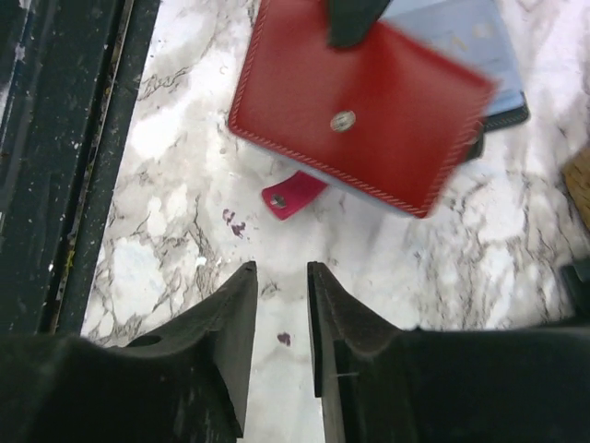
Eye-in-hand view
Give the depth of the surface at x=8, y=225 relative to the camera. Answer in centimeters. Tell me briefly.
Seen from the camera, the surface at x=8, y=225 lies at a depth of 25.7 cm.
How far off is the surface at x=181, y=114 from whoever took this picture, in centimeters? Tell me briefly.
The estimated depth of the surface at x=181, y=114 from the camera is 25.1 cm.
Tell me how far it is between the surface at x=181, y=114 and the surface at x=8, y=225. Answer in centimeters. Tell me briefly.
The real-world distance between the surface at x=181, y=114 and the surface at x=8, y=225 is approximately 14.9 cm.
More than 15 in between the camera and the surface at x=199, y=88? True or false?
false
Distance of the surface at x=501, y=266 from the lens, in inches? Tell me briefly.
From the viewpoint of this photo, the surface at x=501, y=266 is 9.1 in away.
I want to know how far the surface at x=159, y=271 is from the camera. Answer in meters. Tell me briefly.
From the lens, the surface at x=159, y=271 is about 0.247 m away.
